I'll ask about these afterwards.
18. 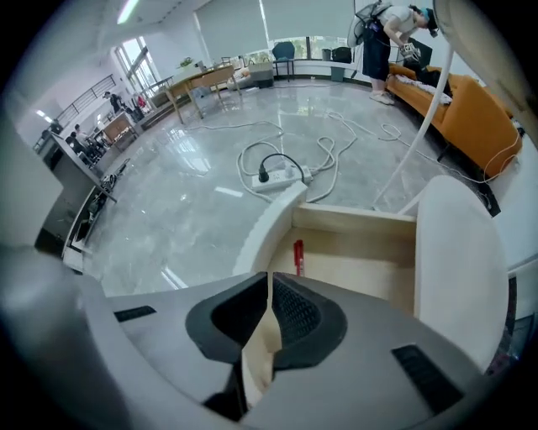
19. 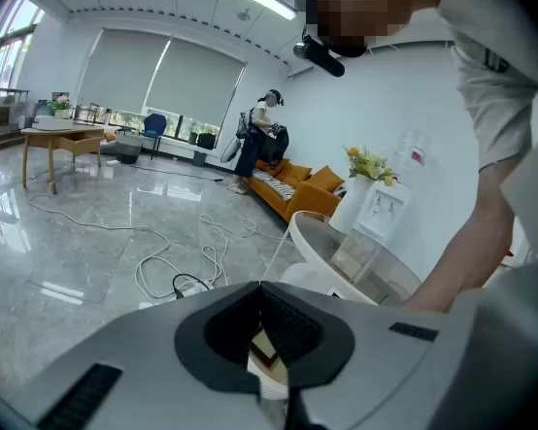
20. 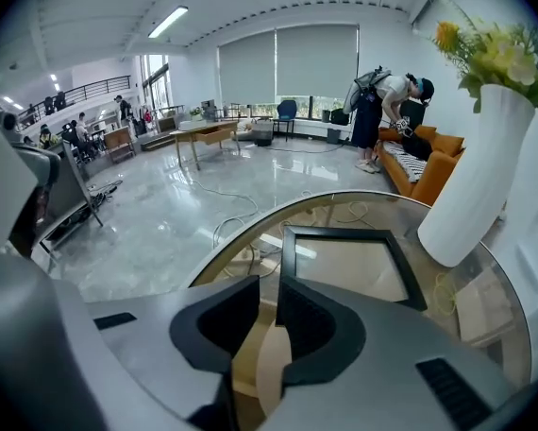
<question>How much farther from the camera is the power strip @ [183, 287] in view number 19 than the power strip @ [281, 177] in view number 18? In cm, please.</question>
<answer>12.7 cm</answer>
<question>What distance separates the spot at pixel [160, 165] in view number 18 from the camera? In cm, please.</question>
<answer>69.8 cm</answer>
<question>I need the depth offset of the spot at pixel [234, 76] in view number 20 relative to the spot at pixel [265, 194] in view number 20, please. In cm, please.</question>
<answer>160.4 cm</answer>
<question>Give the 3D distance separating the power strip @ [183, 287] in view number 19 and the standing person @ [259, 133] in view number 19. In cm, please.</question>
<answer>183.4 cm</answer>
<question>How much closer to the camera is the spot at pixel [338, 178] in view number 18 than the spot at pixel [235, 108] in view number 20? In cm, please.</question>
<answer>284.8 cm</answer>
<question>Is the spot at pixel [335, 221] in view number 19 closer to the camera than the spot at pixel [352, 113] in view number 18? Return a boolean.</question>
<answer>True</answer>
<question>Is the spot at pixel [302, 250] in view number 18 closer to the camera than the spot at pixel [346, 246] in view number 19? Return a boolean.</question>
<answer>True</answer>
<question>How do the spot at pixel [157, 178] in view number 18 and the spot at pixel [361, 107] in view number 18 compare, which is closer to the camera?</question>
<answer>The spot at pixel [157, 178] in view number 18</answer>
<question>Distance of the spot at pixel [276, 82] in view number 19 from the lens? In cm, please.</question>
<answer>267.5 cm</answer>
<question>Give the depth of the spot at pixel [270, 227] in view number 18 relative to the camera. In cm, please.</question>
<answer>15.5 cm</answer>
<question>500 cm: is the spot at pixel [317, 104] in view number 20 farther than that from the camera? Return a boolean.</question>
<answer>False</answer>
